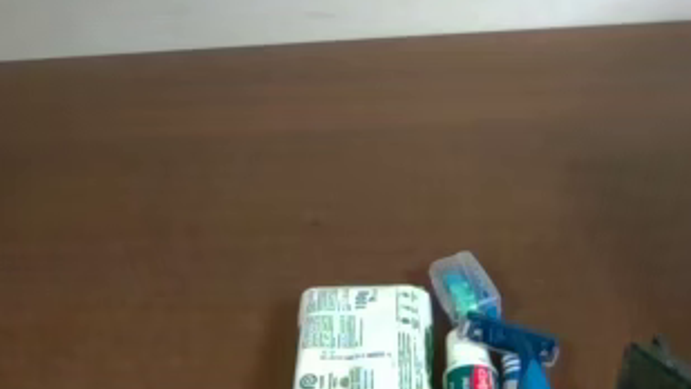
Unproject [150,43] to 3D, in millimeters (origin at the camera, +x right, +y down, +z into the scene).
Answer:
(-172, -133, 618)

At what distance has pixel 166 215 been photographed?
0.423m

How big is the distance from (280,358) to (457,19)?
0.372 meters

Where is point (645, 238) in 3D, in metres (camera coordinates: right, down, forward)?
(0.150, 0.021, 0.390)

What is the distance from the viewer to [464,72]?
21.79 inches

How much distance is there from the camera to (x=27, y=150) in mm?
493

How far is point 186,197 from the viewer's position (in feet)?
1.436

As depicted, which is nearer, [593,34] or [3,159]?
[3,159]

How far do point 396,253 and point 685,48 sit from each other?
1.059 ft

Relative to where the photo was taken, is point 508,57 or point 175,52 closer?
point 508,57

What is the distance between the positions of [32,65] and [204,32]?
159mm

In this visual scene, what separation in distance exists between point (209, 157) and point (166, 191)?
41 millimetres

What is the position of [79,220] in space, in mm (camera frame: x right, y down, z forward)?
(-160, 16, 423)

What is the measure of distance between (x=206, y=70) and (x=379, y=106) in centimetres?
15.7

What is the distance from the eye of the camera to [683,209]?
16.03 inches

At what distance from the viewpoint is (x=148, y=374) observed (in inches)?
12.85

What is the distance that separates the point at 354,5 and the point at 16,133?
0.288 meters

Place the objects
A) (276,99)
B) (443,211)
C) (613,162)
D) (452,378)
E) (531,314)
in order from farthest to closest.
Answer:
(276,99)
(613,162)
(443,211)
(531,314)
(452,378)

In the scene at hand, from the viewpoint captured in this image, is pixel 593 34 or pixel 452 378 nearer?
pixel 452 378

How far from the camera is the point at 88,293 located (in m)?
0.371

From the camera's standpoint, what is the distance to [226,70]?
0.582 metres

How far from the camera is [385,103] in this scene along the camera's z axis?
1.708 feet

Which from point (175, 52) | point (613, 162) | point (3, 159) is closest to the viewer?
point (613, 162)
